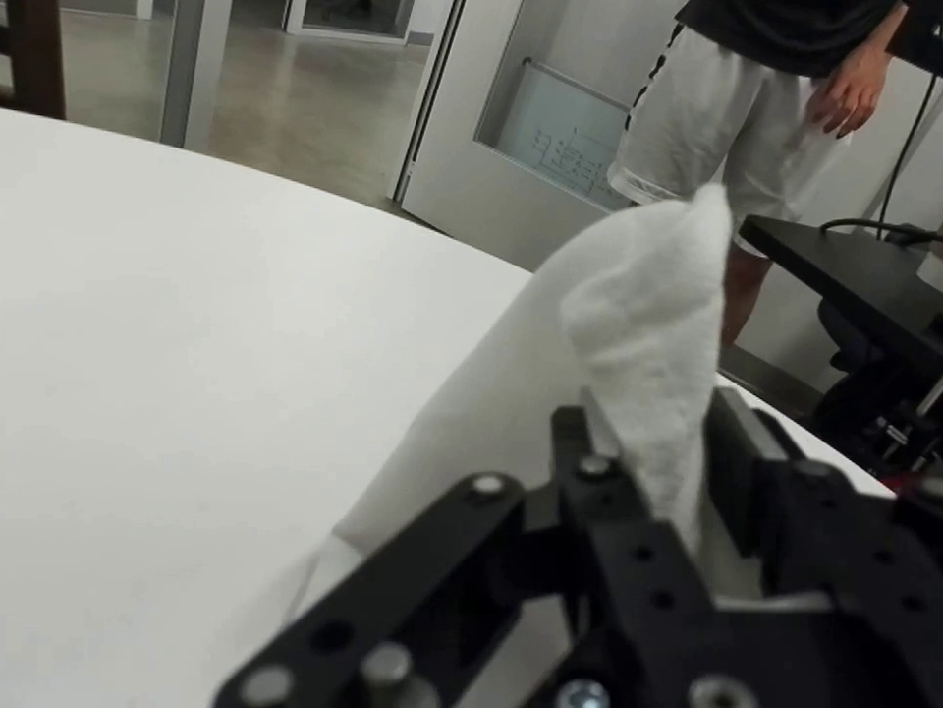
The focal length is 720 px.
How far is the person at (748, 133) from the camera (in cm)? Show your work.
Real size: about 39.2 cm
Edges: (650, 74), (819, 177)
Size in the image = sqrt((819 - 650)^2 + (177 - 74)^2) = 198 px
Distance from the camera = focal length * real size / size in the image = 720 * 39.2 / 198 = 142.5 cm
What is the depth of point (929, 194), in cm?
186.2
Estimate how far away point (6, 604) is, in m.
0.178
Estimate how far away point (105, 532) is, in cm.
20.3
